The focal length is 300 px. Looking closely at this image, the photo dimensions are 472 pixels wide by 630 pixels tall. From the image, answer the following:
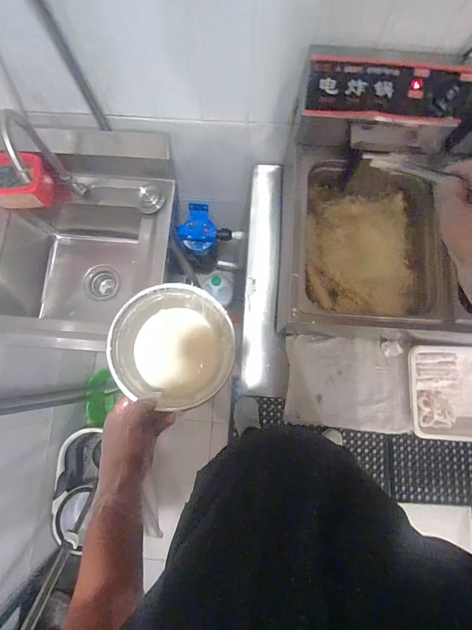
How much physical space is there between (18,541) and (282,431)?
1042 mm

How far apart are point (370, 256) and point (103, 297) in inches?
32.10

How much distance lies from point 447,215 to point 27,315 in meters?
1.04

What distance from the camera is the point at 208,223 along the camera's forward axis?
107.3 cm

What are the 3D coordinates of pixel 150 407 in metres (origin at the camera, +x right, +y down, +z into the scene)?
(-0.125, 0.135, 0.435)

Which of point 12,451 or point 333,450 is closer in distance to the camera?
point 333,450

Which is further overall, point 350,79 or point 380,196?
point 380,196

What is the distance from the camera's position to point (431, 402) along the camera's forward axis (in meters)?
0.67

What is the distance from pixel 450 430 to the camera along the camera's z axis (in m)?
0.68

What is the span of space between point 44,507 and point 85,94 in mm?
1348

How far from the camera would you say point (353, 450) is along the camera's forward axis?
0.66 meters

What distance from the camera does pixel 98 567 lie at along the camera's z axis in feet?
1.14

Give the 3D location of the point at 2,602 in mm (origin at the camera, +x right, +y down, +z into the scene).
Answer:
(-741, 912, 922)

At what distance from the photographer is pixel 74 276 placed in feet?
3.36

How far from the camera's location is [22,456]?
1.01m

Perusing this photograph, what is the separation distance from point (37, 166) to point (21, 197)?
0.290 ft

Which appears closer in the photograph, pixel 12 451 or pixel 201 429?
pixel 12 451

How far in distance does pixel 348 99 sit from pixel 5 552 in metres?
1.53

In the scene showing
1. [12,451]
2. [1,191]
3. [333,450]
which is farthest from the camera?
[12,451]

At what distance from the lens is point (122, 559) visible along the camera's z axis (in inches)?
14.27

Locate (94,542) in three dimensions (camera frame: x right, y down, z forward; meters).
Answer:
(-0.174, 0.278, 0.359)

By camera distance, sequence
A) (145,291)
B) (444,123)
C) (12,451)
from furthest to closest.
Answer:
(12,451)
(444,123)
(145,291)

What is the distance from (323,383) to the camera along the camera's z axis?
684 mm
